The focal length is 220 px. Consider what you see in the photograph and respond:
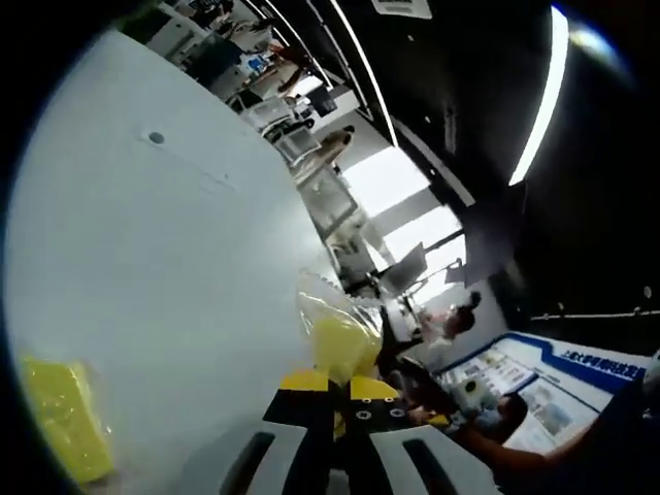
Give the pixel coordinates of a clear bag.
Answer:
(335, 335)

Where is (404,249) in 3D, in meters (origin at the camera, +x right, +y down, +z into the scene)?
(1.058, -0.255, 3.508)

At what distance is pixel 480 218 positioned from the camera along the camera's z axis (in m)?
0.624

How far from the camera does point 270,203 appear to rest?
584mm

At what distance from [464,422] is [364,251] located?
5.881 ft

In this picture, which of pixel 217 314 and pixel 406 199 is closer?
pixel 217 314

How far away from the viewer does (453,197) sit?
334.0 cm

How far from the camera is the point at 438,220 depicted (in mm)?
3406

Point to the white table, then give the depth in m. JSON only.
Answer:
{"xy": [155, 268], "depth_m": 0.187}

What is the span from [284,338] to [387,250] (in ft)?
11.028

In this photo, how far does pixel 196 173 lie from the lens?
12.93 inches

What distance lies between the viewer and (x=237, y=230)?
0.385 metres

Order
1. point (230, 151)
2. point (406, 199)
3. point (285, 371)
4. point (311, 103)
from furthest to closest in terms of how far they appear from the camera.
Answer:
point (406, 199)
point (311, 103)
point (230, 151)
point (285, 371)

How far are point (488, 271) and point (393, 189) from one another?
126.02 inches

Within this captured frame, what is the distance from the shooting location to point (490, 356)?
2130mm

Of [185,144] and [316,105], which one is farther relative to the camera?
[316,105]

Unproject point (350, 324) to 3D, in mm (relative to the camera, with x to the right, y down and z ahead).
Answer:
(5, 34, 121)

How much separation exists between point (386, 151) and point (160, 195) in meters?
4.488

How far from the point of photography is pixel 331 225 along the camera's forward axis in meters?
1.391
